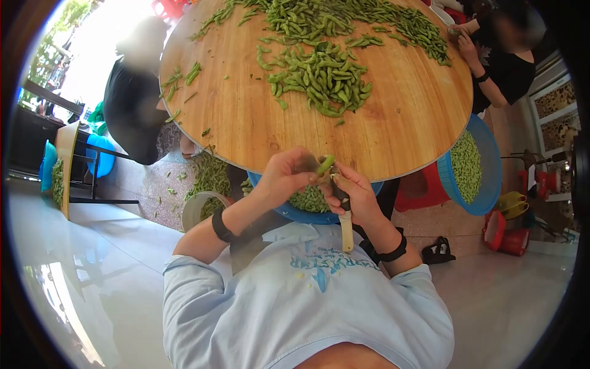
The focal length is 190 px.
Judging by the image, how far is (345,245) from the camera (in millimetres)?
341

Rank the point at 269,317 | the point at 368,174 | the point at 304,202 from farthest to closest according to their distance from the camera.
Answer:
the point at 304,202 → the point at 368,174 → the point at 269,317

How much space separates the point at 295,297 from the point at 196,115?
1.429 ft

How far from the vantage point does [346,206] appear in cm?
32.2

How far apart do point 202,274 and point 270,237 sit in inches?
9.32

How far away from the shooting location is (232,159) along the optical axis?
0.382 m

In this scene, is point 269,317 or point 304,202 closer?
point 269,317

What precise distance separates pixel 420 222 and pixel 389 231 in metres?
0.994

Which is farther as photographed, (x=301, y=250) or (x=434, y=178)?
(x=434, y=178)

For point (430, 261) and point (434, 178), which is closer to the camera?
point (434, 178)

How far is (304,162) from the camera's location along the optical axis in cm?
31.8

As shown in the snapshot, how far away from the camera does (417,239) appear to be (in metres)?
1.038

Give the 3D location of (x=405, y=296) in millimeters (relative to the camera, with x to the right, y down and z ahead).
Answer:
(162, 177, 208)

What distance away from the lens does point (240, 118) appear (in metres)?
0.390

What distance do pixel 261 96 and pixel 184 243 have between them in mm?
348

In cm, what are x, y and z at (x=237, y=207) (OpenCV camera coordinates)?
(-9.9, 4.8, 29.6)

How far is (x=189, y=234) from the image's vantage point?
0.294 meters

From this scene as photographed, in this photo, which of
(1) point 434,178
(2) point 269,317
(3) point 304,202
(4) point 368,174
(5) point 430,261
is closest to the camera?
(2) point 269,317

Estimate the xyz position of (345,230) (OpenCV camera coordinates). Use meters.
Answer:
(0.089, 0.098, 0.337)

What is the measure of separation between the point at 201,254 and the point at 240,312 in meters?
0.172

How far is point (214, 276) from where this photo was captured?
0.252 metres

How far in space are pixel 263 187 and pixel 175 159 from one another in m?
1.208

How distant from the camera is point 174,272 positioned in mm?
235
